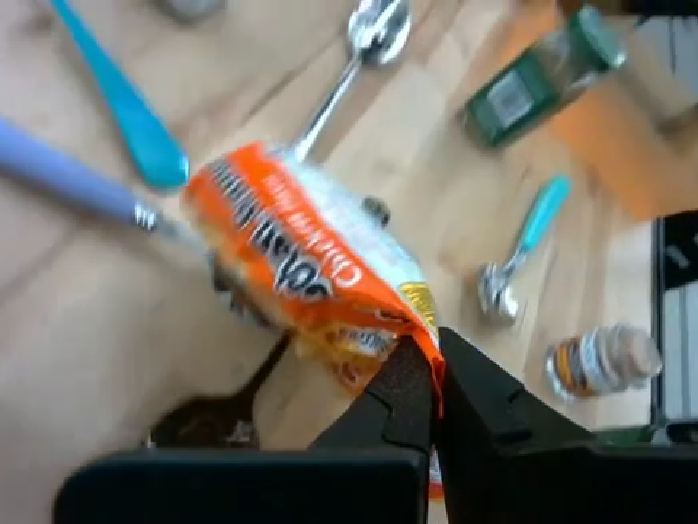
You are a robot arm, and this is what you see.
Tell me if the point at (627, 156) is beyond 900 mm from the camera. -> No
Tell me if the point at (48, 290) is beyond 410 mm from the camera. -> No
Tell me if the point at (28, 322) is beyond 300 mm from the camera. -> No
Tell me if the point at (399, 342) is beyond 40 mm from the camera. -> Yes
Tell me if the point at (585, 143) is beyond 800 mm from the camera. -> No
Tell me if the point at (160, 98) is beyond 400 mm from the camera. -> No
